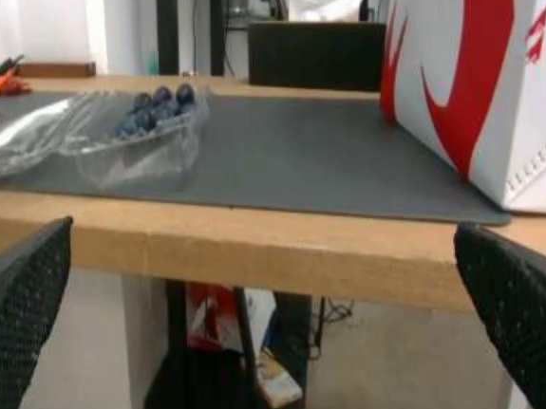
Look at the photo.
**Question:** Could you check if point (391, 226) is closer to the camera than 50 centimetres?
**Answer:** Yes.

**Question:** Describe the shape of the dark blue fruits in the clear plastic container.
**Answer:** Small and round

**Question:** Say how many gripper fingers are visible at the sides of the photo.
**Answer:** There are two gripper fingers visible.

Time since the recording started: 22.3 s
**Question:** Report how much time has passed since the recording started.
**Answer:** 22.3 s

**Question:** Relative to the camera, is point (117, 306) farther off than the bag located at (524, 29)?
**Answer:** Yes.

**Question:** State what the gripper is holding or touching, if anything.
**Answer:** Nothing

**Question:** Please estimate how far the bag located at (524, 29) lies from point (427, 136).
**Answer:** 14.5 centimetres.

